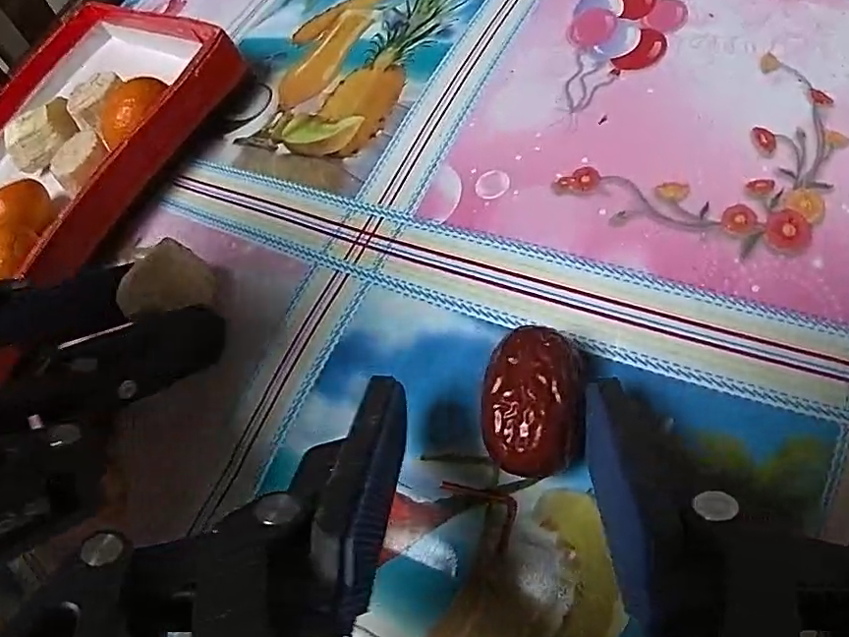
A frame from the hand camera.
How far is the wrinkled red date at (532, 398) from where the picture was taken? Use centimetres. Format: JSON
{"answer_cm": 11.7}
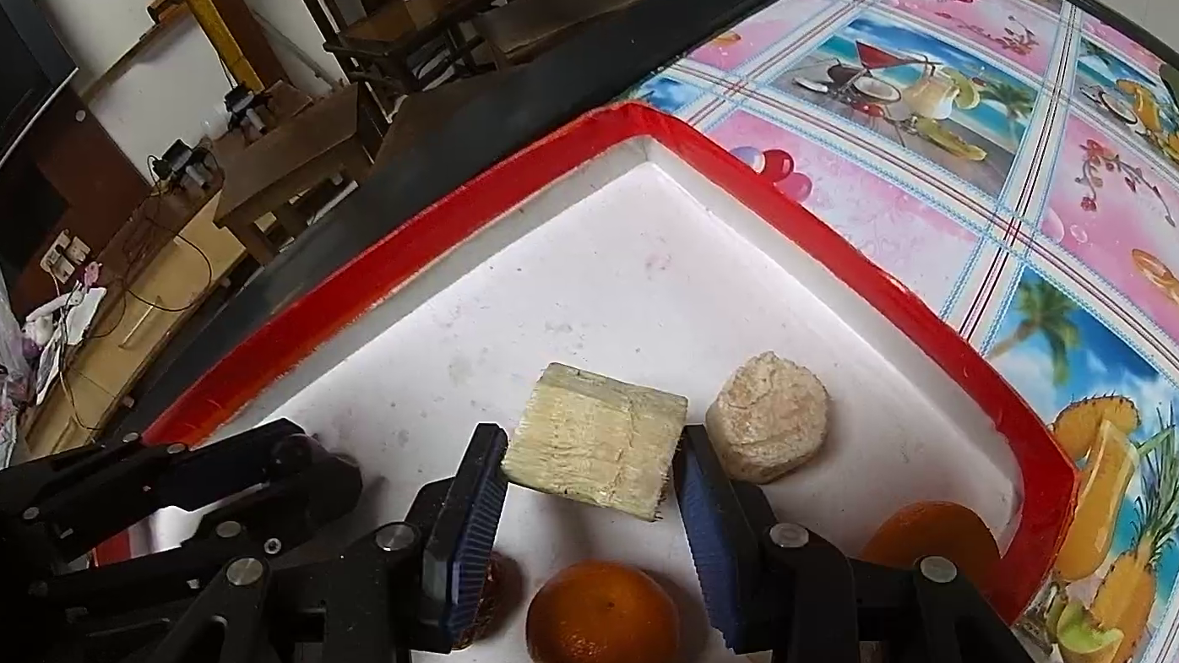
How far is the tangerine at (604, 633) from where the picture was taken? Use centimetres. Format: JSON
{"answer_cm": 9.3}
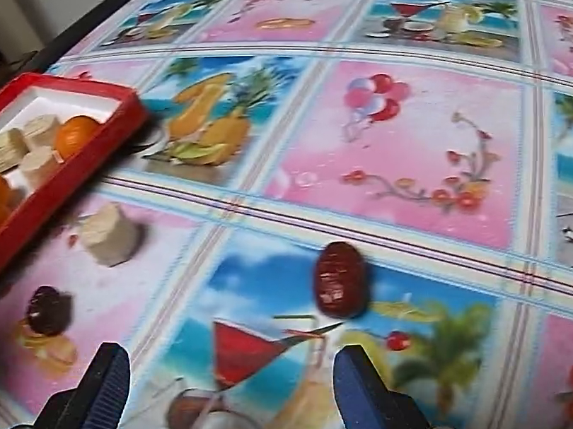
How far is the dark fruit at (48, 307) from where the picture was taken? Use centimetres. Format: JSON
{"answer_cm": 20.3}
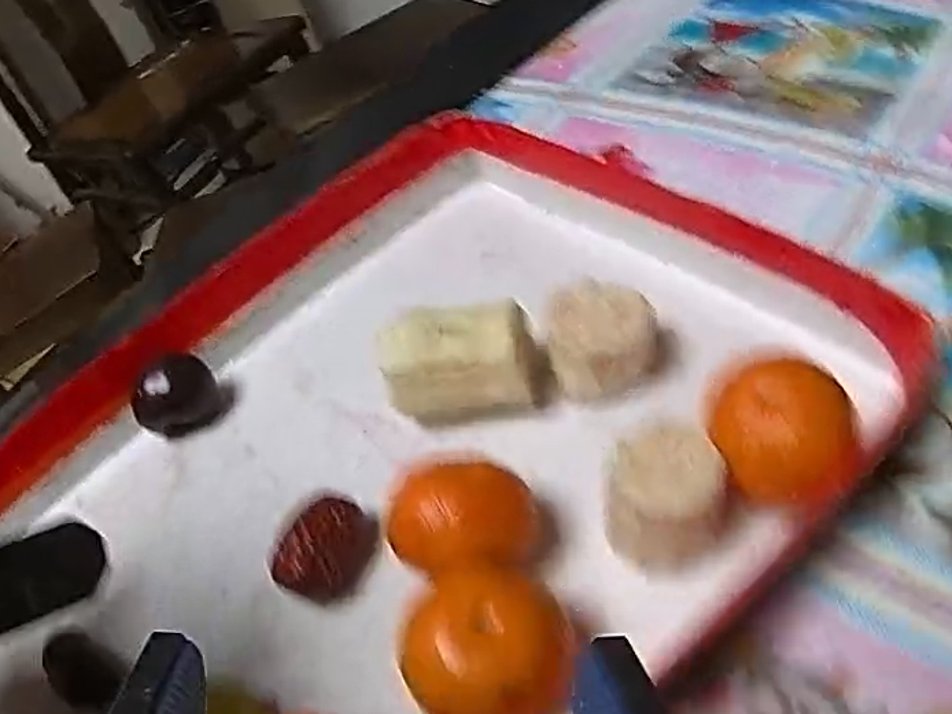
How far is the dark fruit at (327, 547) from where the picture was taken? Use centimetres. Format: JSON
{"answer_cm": 21.0}
